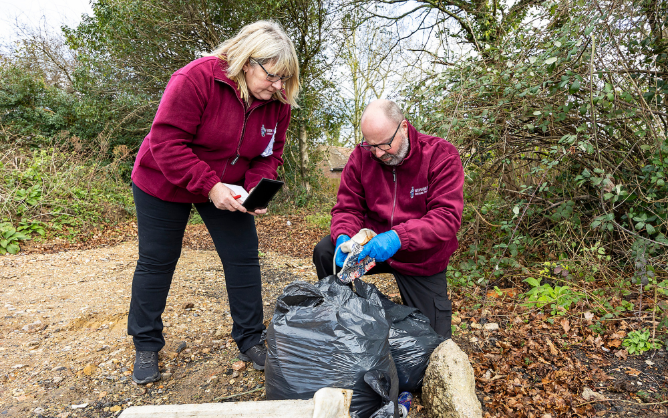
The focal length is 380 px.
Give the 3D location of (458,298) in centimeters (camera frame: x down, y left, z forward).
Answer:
(68, -95, 291)

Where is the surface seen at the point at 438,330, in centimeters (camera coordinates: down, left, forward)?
(65, -56, 205)

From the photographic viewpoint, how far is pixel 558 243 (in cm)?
293

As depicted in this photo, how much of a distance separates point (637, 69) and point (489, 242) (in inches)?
62.0

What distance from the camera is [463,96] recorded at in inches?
122

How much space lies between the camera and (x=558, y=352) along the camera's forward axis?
2.11 m

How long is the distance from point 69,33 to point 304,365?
10.0 m

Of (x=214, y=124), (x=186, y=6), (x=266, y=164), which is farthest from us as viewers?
(x=186, y=6)

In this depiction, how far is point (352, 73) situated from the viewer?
34.3 ft

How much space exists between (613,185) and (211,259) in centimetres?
404

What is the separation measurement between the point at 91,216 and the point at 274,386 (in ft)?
18.8

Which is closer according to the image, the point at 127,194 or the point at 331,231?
the point at 331,231

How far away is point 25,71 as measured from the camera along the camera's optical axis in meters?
8.76

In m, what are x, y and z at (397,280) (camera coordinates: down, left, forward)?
(0.40, -0.36, 2.16)

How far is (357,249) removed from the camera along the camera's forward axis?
6.03 feet

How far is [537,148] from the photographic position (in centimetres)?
307

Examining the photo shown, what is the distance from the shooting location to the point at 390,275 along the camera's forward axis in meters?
3.91

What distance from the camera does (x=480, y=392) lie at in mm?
1838

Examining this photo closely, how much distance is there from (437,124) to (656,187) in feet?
4.92

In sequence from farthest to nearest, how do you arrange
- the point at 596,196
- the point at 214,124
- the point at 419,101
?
the point at 419,101 > the point at 596,196 > the point at 214,124

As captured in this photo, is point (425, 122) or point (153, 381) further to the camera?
point (425, 122)

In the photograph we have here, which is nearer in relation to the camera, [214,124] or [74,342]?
[214,124]

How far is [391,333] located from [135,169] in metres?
1.50
